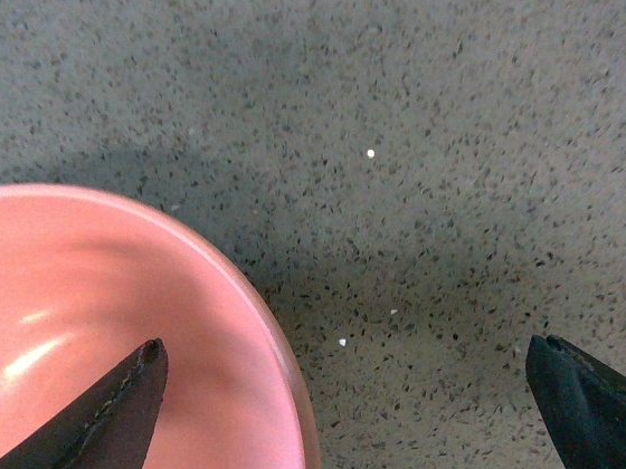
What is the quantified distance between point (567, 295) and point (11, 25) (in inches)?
9.32

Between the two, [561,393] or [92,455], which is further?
[561,393]

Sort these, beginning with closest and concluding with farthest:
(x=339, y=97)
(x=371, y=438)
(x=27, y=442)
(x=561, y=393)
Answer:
(x=27, y=442), (x=561, y=393), (x=371, y=438), (x=339, y=97)

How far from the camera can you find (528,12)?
17.8 cm

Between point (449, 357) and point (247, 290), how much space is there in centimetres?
8.6

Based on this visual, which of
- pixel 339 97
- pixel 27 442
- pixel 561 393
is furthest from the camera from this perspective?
pixel 339 97

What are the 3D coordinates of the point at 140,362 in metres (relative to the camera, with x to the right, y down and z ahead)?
(-0.035, 0.026, 0.087)

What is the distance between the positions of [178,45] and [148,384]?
139 millimetres

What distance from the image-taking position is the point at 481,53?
0.174m

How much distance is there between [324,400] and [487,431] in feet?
0.175

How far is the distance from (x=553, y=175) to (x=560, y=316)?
0.164ft

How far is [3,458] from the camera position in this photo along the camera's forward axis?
0.062 metres

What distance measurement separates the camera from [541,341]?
96 millimetres

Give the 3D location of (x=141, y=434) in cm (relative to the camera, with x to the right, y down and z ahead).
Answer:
(-3.4, 4.0, 8.5)

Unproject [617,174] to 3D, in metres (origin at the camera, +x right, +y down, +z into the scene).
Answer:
(0.109, -0.021, 0.162)

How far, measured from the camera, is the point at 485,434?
143mm

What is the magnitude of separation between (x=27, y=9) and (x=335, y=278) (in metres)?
0.168

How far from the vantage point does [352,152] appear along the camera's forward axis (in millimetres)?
165

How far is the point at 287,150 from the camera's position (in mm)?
165

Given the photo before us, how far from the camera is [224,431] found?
0.436ft

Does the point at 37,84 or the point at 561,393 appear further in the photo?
the point at 37,84

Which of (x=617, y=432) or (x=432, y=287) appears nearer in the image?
(x=617, y=432)

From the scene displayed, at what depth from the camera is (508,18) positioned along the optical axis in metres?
0.177
